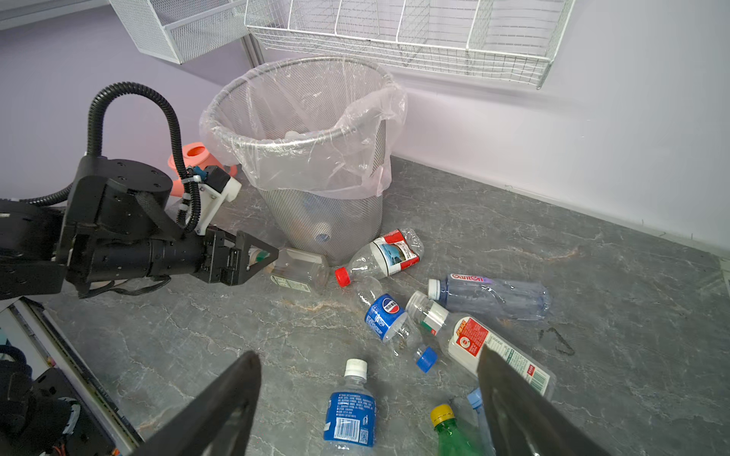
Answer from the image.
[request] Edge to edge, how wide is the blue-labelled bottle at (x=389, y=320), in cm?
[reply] That'd be about 5.5 cm.
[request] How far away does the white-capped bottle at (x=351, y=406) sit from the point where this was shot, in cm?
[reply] About 31.7 cm.
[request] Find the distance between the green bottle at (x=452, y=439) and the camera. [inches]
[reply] Roughly 12.4 in from the viewpoint.
